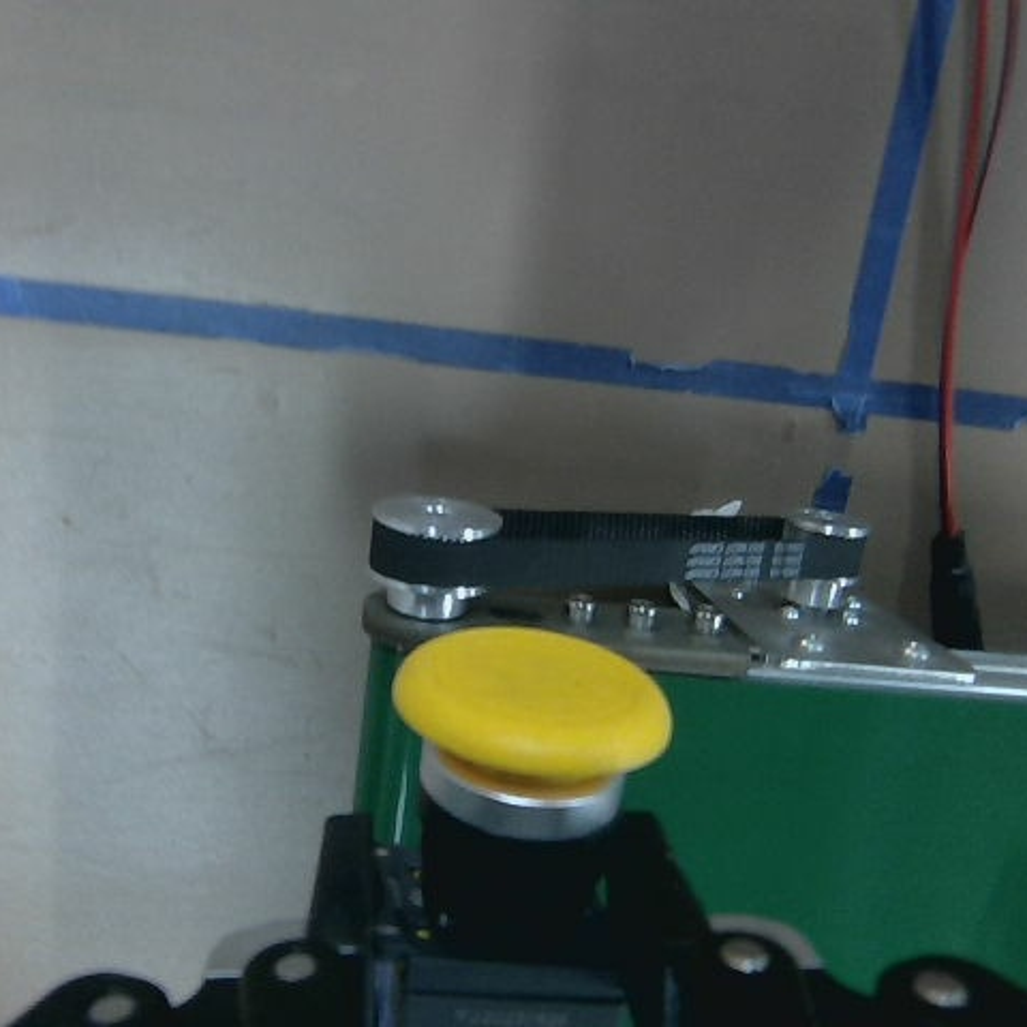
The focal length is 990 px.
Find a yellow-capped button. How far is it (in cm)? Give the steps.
Position in the image: (529, 704)
Edge pixels: (396, 677), (668, 731)
Apparent size = sqrt((668 - 396)^2 + (731 - 677)^2) = 277 px
Actual size: about 4.0 cm
Distance = focal length * actual size / apparent size = 990 * 4.0 / 277 = 14.3 cm
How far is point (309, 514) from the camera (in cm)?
27.2
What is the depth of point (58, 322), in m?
0.255
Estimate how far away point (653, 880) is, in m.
0.133
